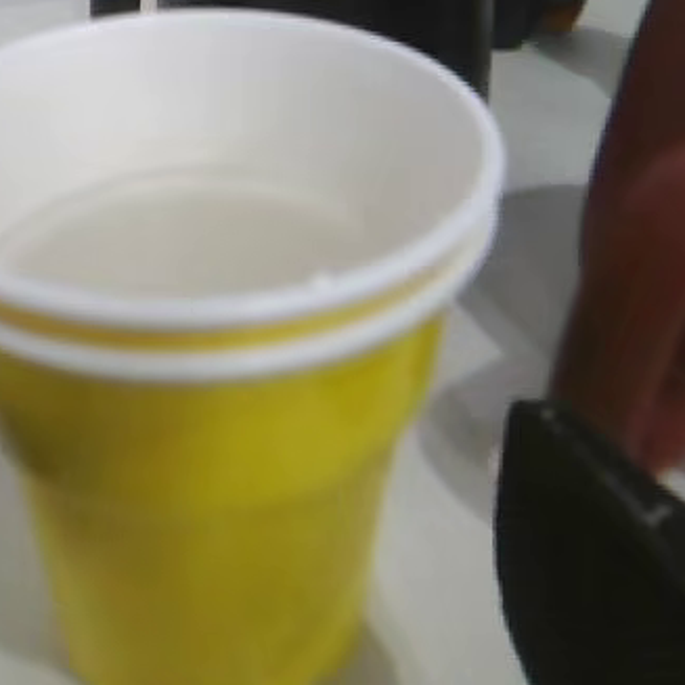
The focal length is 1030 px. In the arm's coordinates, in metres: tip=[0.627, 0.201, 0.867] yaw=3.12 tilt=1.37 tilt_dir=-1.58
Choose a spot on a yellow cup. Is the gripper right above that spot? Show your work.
Yellow cup: pixel (204, 424)
Going straight down, the gripper lands at: (233, 653)
Offset right in the picture ≈ -0.001 m
Offset up in the picture ≈ -0.012 m (as if seen from straight overhead; perspective puts the point's pixel above the landing spot)
Picture right, in the arm's axes = (cos(yaw), sin(yaw)) = (cos(3.12), sin(3.12)) = (-1.000, 0.022)
Picture up, in the arm's axes = (-sin(yaw), cos(yaw)) = (-0.022, -1.000)
Move = offset right × picture right + offset up × picture up = -0.001 × (-1.000, 0.022) + (-0.012) × (-0.022, -1.000) = (0.001, 0.012) m
Goal = tip + move = (0.627, 0.201) + (0.001, 0.012) = (0.628, 0.213) m
Distance to move = √(0.001² + 0.012²) = 0.012 m
Lined up (within 0.02 m)? 0.012 < 0.02, so yes
